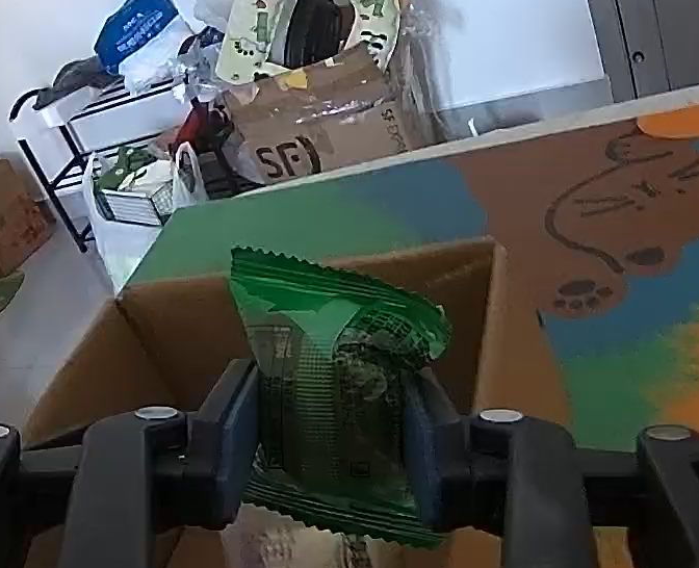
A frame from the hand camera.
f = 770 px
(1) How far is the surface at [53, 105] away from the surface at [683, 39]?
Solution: 1.67 meters
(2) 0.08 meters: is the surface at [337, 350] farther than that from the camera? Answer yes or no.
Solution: Yes
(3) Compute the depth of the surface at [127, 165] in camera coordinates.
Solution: 1.84 meters
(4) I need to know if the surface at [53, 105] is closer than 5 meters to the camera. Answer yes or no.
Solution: Yes
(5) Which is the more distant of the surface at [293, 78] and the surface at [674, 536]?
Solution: The surface at [293, 78]
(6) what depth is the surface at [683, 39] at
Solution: 1.73 meters
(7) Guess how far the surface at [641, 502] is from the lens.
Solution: 0.09 meters
